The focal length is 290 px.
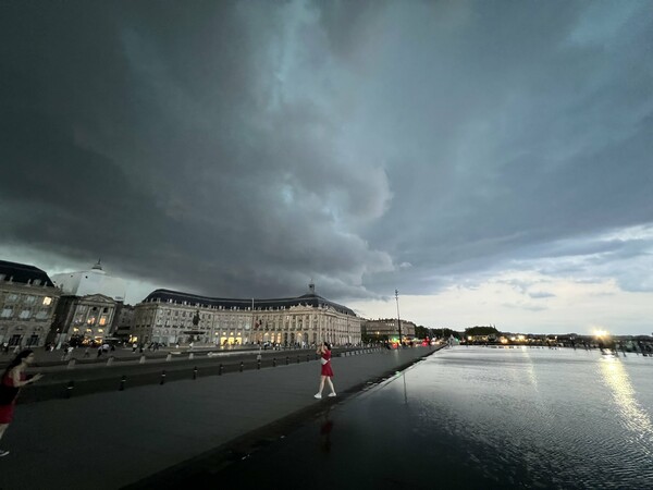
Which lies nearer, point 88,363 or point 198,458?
point 198,458

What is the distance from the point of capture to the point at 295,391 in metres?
15.0

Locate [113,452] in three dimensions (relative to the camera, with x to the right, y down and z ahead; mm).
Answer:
(-4907, 4782, 6715)

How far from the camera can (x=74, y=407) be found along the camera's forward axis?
11289 mm

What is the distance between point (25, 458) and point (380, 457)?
773cm

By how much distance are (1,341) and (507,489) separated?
11431cm

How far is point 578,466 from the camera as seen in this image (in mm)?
6281

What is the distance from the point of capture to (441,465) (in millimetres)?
6141

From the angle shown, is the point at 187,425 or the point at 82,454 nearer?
the point at 82,454

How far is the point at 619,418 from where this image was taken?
34.9 ft

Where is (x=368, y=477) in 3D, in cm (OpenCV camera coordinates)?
(80, 445, 558)

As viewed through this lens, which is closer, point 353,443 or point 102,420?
point 353,443

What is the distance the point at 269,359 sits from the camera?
3822 cm

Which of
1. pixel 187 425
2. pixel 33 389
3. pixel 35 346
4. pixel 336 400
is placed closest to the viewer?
pixel 187 425

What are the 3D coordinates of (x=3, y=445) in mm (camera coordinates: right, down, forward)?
(-7794, 4850, 7031)

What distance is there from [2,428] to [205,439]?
418 centimetres

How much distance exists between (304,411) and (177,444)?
15.7ft

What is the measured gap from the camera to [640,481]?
18.5 feet

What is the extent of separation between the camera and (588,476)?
581 cm

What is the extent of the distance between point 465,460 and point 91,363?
3993 centimetres

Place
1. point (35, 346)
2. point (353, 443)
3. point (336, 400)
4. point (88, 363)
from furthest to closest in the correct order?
point (35, 346)
point (88, 363)
point (336, 400)
point (353, 443)

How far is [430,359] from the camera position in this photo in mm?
43812

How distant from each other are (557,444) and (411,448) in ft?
13.2
